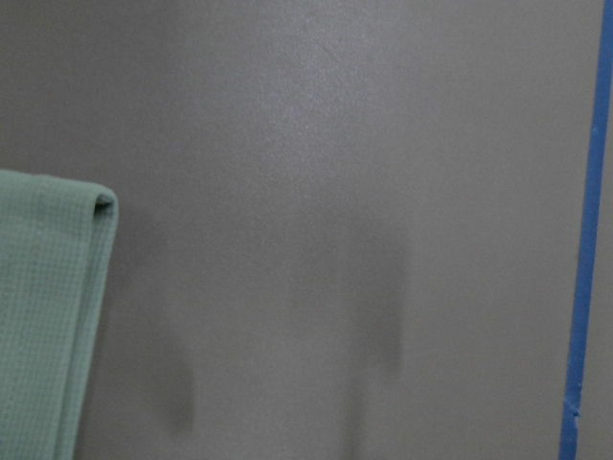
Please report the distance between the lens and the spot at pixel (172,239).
Estimated at 166 millimetres.
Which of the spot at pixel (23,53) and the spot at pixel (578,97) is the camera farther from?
The spot at pixel (578,97), by depth.
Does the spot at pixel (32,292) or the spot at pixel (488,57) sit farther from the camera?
That's the spot at pixel (488,57).
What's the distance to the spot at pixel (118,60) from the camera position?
About 165 millimetres from the camera.
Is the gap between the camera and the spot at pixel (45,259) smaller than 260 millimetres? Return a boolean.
true
